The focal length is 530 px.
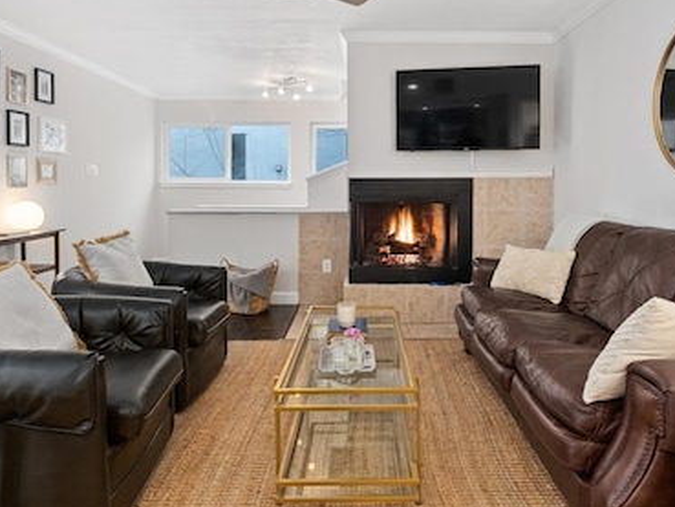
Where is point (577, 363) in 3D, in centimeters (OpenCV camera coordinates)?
(92, 41, 202)

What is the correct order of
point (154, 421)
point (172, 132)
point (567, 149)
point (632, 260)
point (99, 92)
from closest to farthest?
point (154, 421), point (632, 260), point (567, 149), point (99, 92), point (172, 132)

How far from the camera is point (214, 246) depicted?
5.76 meters

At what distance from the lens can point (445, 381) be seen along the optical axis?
323 centimetres

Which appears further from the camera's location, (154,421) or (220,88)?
(220,88)

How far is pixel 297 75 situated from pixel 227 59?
0.86 meters

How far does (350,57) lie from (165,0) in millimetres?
1503

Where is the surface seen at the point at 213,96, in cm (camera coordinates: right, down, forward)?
(-158, -203, 668)

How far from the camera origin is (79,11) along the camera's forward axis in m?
3.65

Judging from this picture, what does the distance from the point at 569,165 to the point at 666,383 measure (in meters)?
2.91

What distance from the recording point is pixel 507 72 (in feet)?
13.1

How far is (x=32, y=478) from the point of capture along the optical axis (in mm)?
1737

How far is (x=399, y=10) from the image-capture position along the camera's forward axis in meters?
3.56

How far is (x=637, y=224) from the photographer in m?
3.06

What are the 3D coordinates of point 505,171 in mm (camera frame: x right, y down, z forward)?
(1403, -693, 4265)

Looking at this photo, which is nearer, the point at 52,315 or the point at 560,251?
the point at 52,315

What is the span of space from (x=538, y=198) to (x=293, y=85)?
2.98 metres

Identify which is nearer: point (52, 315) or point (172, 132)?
point (52, 315)

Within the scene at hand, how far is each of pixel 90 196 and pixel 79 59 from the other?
1337 mm

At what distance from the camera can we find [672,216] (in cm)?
270

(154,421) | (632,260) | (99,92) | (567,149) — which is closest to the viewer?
(154,421)

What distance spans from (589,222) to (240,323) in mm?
2961

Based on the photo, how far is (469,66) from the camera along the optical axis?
13.7 feet
